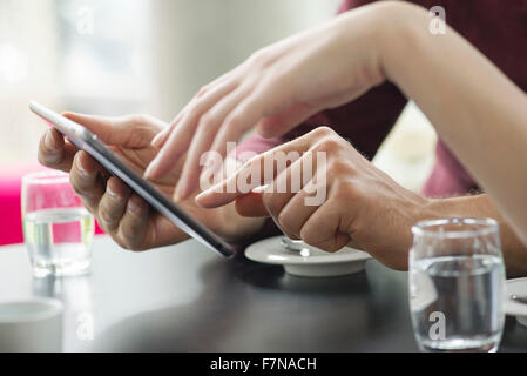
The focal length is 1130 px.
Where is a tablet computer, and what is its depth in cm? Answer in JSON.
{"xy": [133, 179], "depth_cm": 87.4}
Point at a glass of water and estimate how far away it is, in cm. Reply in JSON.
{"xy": [457, 284], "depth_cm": 75.5}
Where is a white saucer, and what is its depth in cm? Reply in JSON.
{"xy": [308, 262], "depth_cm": 99.1}
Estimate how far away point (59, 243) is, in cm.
105.8
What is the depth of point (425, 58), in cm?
73.8
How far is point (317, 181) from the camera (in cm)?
93.4
